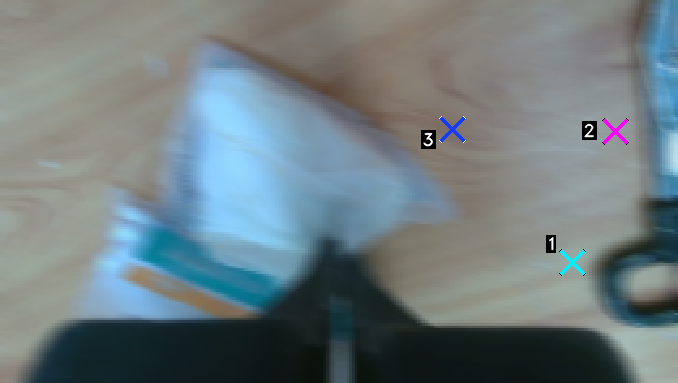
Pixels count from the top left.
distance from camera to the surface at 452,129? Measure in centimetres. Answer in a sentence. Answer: The range from the camera to the surface at 452,129 is 13.0 centimeters.
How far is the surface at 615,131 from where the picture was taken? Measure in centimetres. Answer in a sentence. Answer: The range from the camera to the surface at 615,131 is 12.3 centimeters.
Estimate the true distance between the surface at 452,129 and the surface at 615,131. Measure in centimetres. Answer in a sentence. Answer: The surface at 452,129 and the surface at 615,131 sit about 4.9 centimeters from each other.
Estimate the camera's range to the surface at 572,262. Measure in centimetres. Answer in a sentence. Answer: The surface at 572,262 has a depth from the camera of 14.1 centimeters.
